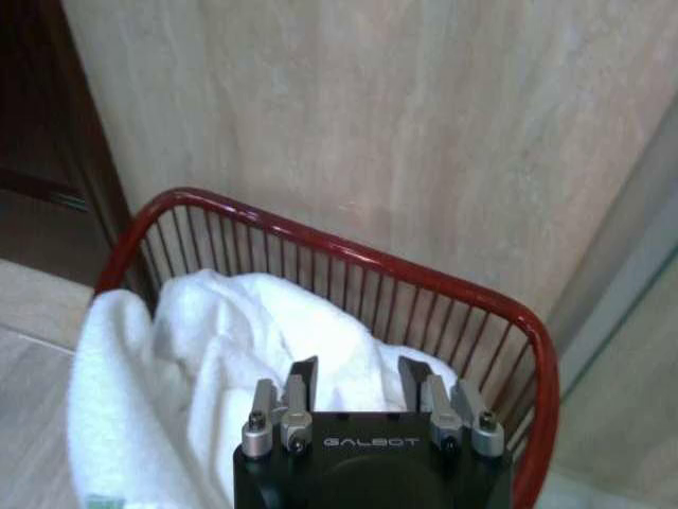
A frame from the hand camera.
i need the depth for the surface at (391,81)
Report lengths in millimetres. 281 millimetres
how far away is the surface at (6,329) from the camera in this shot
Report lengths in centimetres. 69.5 centimetres
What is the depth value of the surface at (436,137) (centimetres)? 29.4 centimetres
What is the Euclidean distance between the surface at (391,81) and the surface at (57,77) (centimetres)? 32.8 centimetres
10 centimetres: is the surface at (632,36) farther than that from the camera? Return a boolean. true
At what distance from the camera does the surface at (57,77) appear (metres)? 0.336 metres
